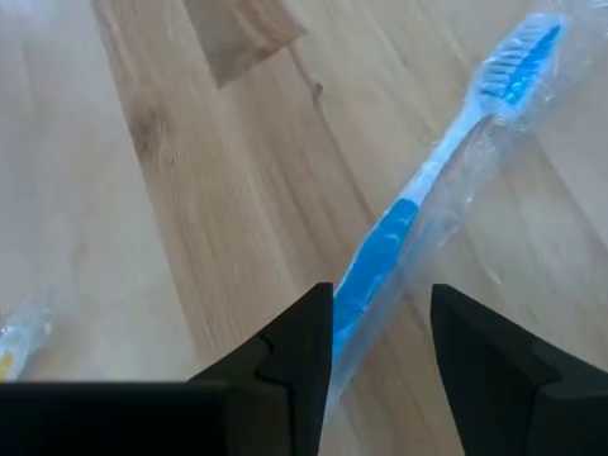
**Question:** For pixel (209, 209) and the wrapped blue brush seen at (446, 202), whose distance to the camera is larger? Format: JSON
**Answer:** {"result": "pixel (209, 209)"}

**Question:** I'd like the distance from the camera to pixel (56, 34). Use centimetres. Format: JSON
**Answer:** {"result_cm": 21.1}

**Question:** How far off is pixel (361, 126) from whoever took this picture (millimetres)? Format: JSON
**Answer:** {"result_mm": 138}

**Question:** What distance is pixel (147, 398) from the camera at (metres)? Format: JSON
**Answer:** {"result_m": 0.036}

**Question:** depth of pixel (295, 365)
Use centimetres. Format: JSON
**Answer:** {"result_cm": 6.5}

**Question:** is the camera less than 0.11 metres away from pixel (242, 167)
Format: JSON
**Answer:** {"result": false}

